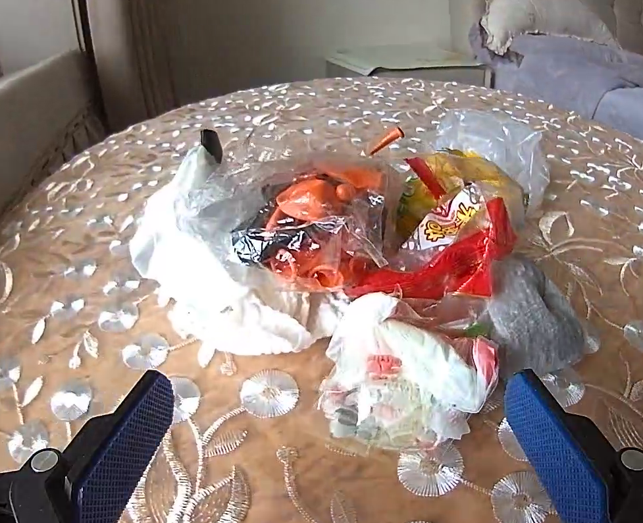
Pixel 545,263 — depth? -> Depth: 227 millimetres.
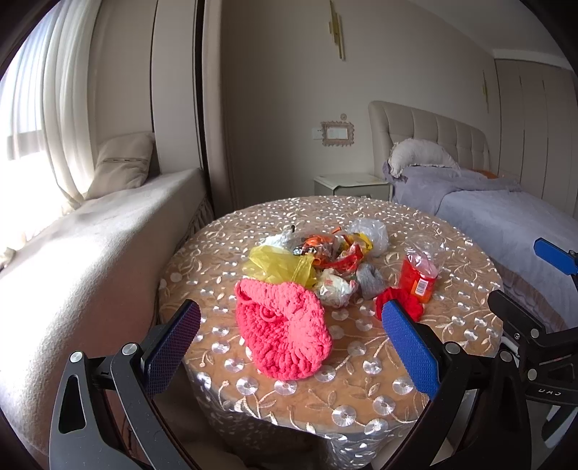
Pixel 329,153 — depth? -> Depth: 1636 millimetres.
